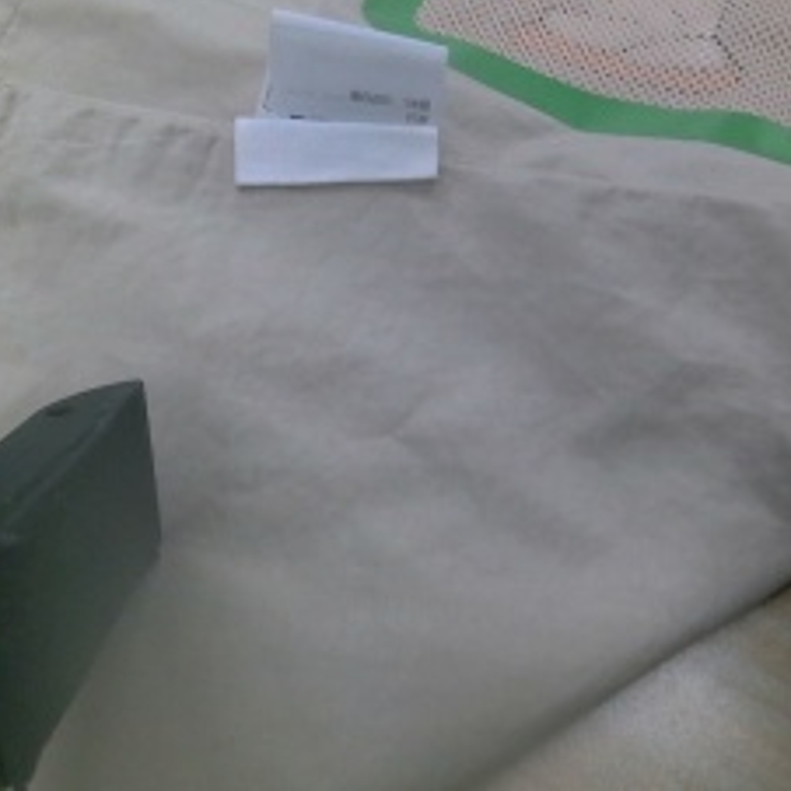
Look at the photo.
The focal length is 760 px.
### If you start at the cloth located at 491,365 and move toward the white sewn-in label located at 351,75 in the picture, do you go down or up?
A. up
B. down
A

### Left or right: which way does the white sewn-in label travel to reach the cloth located at 491,365 in this shot?
A. right
B. left
A

### Is the white sewn-in label under 3 cm wide?
A. No
B. Yes
B

